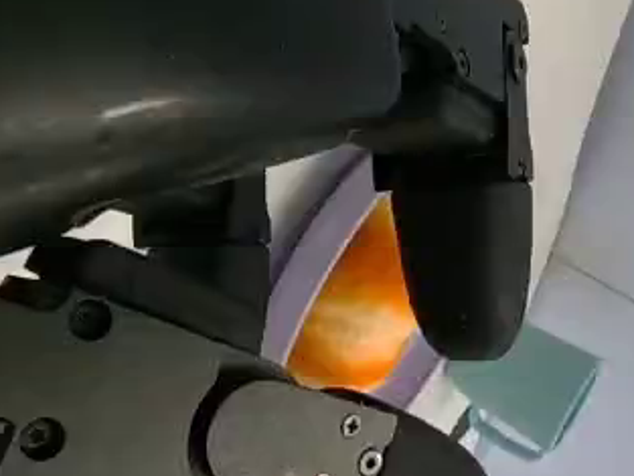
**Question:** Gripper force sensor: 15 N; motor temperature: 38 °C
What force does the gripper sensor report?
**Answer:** 15 N

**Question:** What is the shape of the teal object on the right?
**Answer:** Boxy, with a four-sided top

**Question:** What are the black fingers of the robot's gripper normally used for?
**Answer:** They are used for grasping and holding objects.

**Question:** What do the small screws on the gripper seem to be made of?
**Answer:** They seem to be made of metal.

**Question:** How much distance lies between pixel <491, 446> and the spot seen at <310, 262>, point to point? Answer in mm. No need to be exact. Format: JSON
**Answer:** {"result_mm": 640}

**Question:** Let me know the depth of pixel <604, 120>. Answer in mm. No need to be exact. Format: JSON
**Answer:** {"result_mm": 617}

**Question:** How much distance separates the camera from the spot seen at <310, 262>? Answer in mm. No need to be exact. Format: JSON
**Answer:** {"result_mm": 288}

